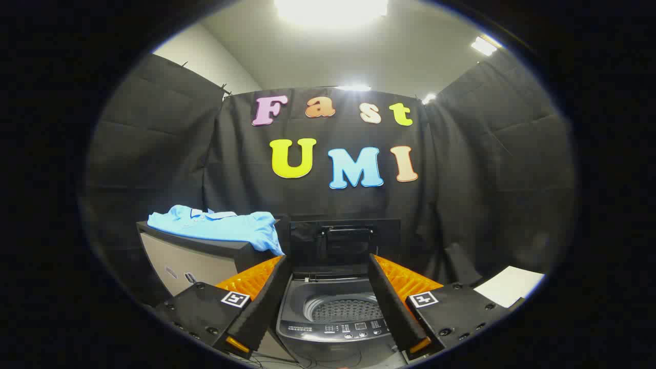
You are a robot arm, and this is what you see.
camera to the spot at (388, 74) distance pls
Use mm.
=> about 1897 millimeters
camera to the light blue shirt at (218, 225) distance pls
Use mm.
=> about 323 millimeters
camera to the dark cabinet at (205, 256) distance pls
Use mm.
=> about 229 millimeters
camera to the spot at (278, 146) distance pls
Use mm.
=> about 1084 millimeters
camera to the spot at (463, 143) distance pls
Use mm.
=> about 833 millimeters
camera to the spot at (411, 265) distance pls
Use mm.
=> about 1031 millimeters
